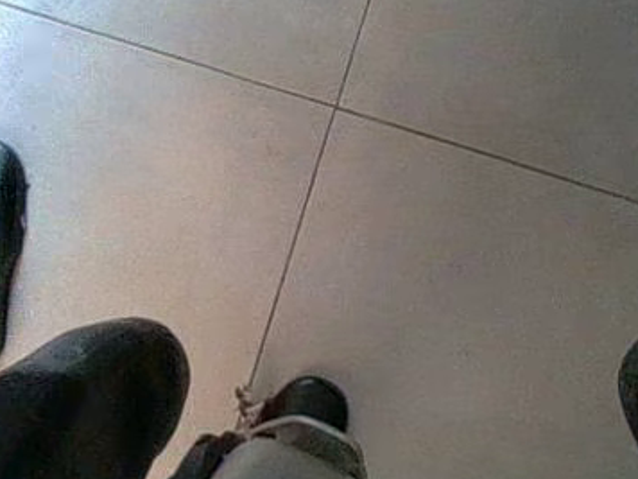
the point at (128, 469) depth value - 3.5 inches
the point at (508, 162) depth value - 24.2 inches
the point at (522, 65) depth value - 24.3 inches
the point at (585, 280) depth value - 24.1 inches
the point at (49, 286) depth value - 24.3 inches
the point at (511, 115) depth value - 24.2 inches
